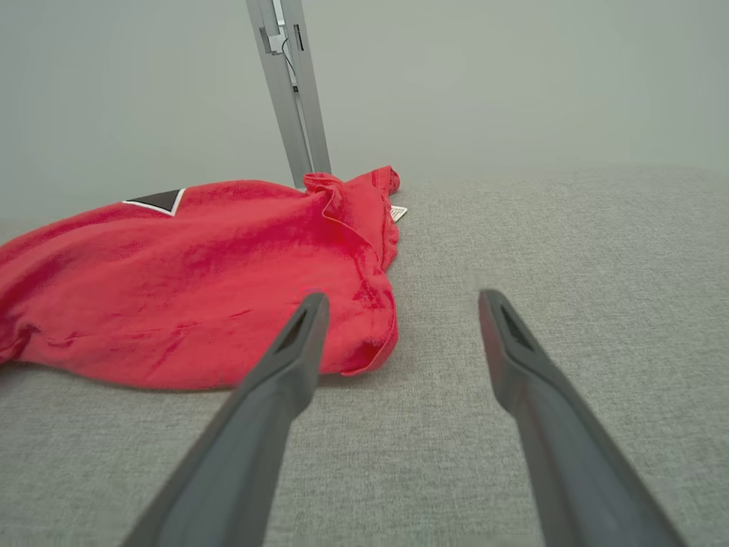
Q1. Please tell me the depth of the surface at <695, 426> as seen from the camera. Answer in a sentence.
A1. The depth is 15.0 cm.

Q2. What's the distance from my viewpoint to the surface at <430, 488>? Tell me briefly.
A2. 14.8 cm, roughly.

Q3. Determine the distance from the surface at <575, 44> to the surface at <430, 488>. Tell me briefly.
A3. Straight line: 65.5 cm.

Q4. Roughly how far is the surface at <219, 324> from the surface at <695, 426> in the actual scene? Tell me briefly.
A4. Roughly 23.1 cm in a straight line.

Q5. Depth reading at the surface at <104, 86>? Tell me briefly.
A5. About 63.8 cm.

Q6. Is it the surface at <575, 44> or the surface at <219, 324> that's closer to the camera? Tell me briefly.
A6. Should be the surface at <219, 324>.

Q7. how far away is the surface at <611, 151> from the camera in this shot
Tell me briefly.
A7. Maybe 62.9 cm.

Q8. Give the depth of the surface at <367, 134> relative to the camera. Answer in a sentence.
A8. I'd estimate 65.3 cm.

